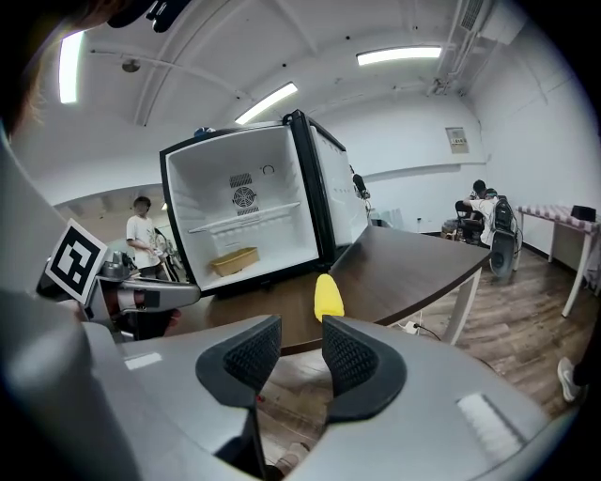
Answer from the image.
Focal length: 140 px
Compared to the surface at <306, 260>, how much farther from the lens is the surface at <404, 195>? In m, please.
2.01m behind.

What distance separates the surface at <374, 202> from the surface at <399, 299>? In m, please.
Estimated: 3.01m.

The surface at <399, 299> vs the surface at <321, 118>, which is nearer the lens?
The surface at <399, 299> is nearer.

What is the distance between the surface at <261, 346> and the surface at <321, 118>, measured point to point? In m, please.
It's about 3.84m.

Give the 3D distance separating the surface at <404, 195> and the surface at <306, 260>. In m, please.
Best guess: 3.08m.

